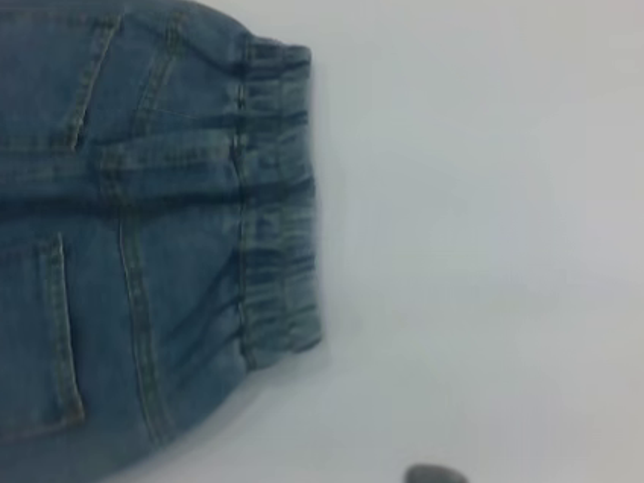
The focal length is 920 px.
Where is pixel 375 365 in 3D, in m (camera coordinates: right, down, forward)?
(0.027, 0.062, 0.460)

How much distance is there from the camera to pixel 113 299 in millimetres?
482

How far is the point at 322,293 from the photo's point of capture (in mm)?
484

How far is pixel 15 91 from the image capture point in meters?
0.56

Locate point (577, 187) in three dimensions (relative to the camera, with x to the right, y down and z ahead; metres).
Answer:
(0.139, -0.029, 0.511)

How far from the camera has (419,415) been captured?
44.5cm

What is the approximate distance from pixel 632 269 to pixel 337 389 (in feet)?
0.54

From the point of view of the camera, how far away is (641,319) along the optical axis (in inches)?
18.37

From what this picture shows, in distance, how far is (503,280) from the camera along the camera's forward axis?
48.2cm

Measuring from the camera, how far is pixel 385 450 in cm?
43.6

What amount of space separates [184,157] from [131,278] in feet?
0.24

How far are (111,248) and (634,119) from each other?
0.30m

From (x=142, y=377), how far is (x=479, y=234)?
0.632 feet

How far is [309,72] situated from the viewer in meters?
0.55

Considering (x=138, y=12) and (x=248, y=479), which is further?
(x=138, y=12)

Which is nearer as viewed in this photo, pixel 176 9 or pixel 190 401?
pixel 190 401

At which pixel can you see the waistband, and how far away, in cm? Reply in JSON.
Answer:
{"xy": [277, 198], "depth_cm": 50.5}
